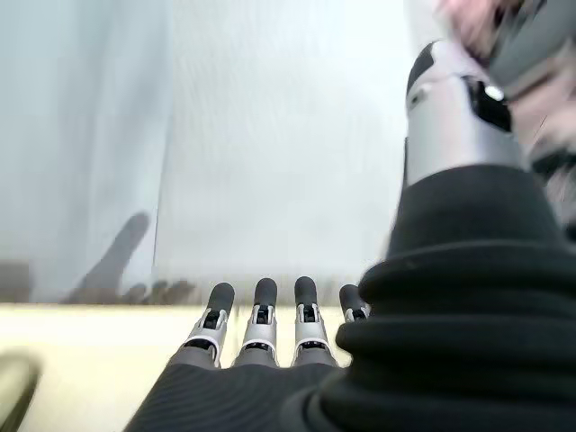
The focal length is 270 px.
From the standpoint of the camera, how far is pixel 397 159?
38.8 cm

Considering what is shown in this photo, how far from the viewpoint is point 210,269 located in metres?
0.316

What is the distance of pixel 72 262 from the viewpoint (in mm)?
260
